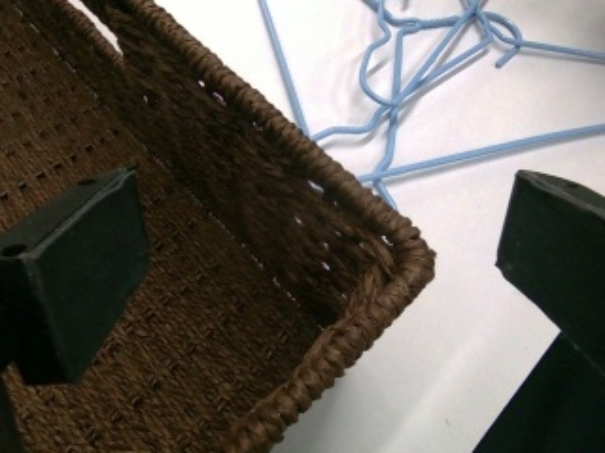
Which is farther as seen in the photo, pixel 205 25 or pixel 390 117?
pixel 205 25

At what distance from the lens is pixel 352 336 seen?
8.6 cm

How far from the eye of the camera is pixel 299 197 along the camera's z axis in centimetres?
12.2

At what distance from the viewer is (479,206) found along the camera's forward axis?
253 mm

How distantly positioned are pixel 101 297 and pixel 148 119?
6.01 inches

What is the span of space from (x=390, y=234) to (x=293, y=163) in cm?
3.3

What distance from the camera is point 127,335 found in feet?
0.633

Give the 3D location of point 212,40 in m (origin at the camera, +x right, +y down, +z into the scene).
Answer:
(-0.066, -0.137, 0.301)

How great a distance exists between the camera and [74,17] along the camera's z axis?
0.666 feet

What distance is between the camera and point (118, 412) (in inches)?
6.96

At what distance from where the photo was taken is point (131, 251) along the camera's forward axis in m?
0.088

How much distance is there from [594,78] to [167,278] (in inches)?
13.66

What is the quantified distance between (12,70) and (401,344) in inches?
11.63

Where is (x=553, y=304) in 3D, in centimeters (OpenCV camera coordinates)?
(5.0, 1.6, 8.1)

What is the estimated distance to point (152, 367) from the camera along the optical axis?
0.187 m

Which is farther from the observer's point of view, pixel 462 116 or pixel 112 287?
pixel 462 116

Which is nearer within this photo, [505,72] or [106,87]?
[106,87]

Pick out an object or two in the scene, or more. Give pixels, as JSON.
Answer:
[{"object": "hangers", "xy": [392, 104]}]
